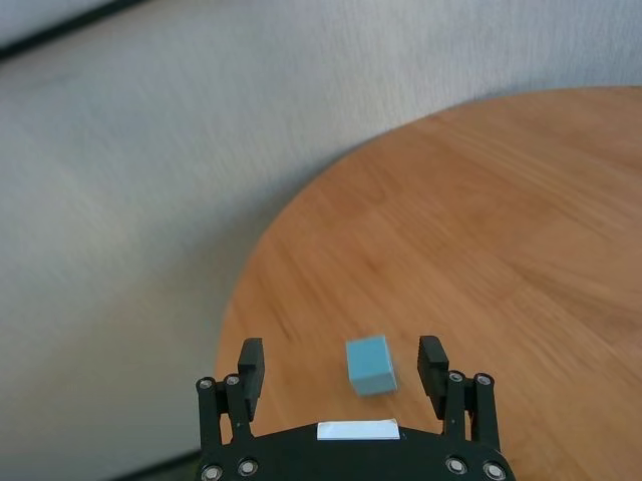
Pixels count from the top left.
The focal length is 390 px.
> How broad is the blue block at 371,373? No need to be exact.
3 cm
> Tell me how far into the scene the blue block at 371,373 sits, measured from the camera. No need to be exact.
28 cm
